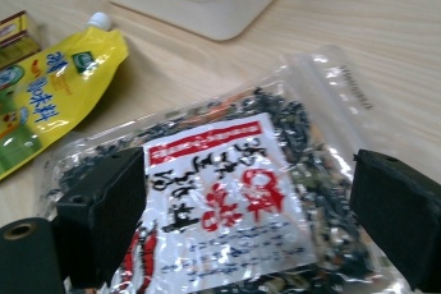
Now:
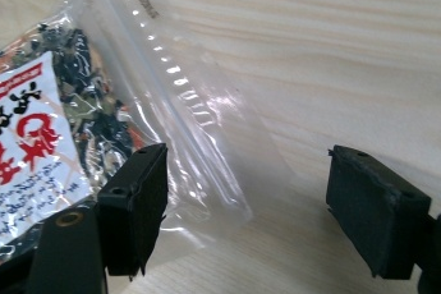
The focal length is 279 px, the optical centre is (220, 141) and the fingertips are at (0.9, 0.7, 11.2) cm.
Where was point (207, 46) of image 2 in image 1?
[430, 151]
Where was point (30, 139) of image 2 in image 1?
[256, 192]
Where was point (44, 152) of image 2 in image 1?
[270, 208]
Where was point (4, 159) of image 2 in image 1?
[227, 202]
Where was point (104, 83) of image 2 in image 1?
[330, 159]
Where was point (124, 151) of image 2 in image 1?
[352, 230]
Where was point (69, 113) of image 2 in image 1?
[294, 177]
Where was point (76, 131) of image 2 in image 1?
[300, 196]
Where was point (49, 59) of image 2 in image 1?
[266, 120]
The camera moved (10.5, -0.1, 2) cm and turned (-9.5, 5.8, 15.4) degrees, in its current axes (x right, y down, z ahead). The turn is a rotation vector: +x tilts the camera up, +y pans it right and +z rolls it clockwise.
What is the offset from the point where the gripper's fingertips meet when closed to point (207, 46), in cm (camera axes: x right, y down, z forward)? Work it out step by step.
Same point in image 1: (430, 151)
Lens distortion: small
Corrected for the turn = (430, 151) rotated by (9.5, -5.8, -15.4) degrees = (383, 56)
Parallax in x = 383 − 207 = 176 px
Pixels from centre = 383 − 220 = 163 px
Depth = (focal length × move right − pixels from centre × move ahead) / parallax = (279 × 10.5 − 163 × 2) / 176 = (2929.5 − 326) / 176 = 2603.5 / 176 = 14.8 cm
Right of the camera = (x − centre x) × depth / focal length = (207 − 220) × 14.8 / 279 = -0.7 cm
Down from the camera = (y − centre y) × depth / focal length = (46 − 141) × 14.8 / 279 = -5.0 cm
From the fingertips = (right, down, depth) − fingertips = (-0.7, -5.0, 14.8) − (0.9, 0.7, 11.2) = (-1.6, -5.7, 3.6) cm
Would closing now pinch that exact spot? no
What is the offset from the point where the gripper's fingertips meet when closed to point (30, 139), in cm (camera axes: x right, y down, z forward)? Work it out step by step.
Same point in image 1: (256, 192)
Lens distortion: small
Corrected for the turn = (256, 192) rotated by (9.5, -5.8, -15.4) degrees = (233, 138)
Parallax in x = 233 − 30 = 203 px
Pixels from centre = 233 − 220 = 13 px
Depth = (focal length × move right − pixels from centre × move ahead) / parallax = (279 × 10.5 − 13 × 2) / 203 = (2929.5 − 26) / 203 = 2903.5 / 203 = 14.3 cm
Right of the camera ≈ -9.9 cm
Down from the camera ≈ -0.1 cm
From the fingertips = (right, down, depth) − fingertips = (-9.9, -0.1, 14.3) − (0.9, 0.7, 11.2) = (-10.8, -0.8, 3.1) cm
Would closing now pinch that exact spot? no
